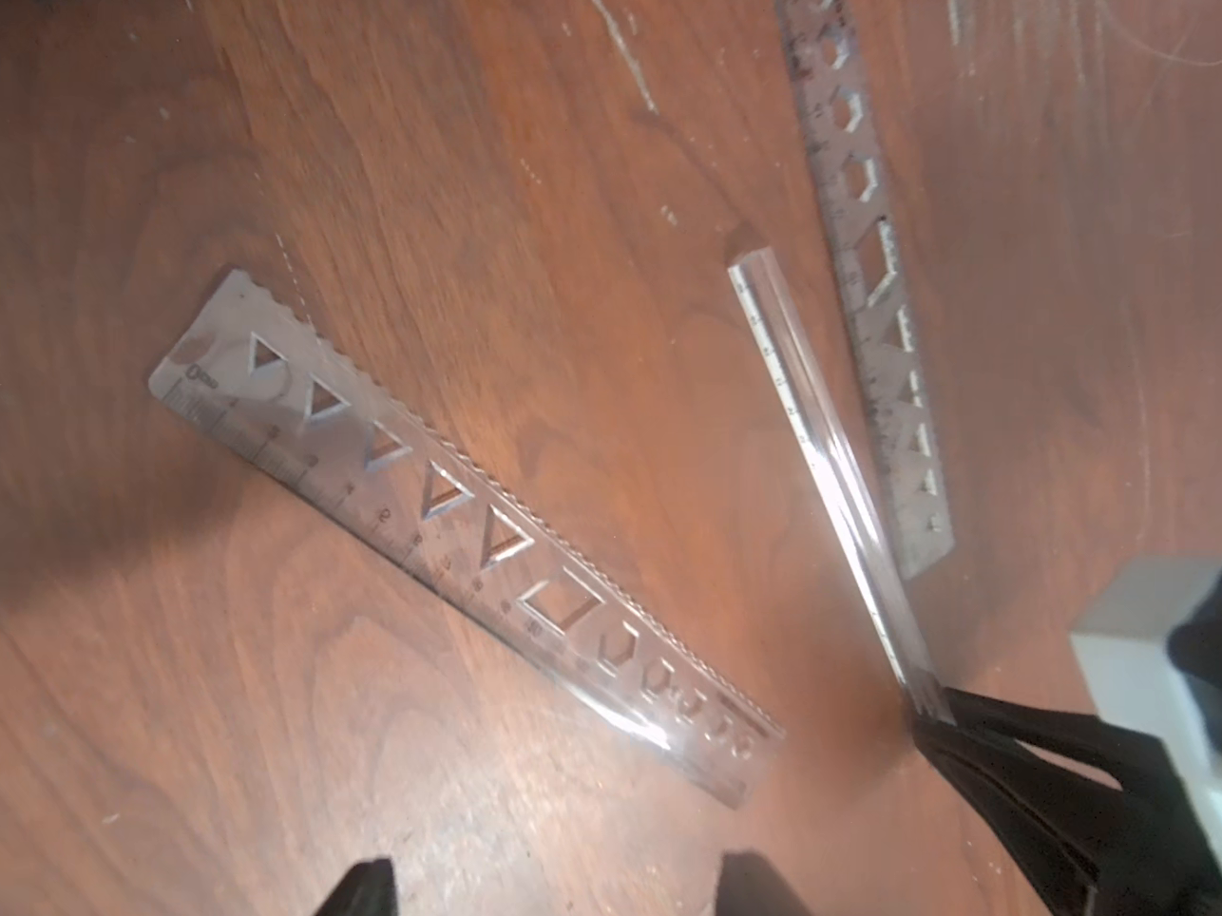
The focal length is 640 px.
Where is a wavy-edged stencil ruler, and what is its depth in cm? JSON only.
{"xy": [250, 378], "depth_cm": 14.3}
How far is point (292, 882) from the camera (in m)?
0.158
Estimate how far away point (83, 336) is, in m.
0.129
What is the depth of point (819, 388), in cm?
21.4
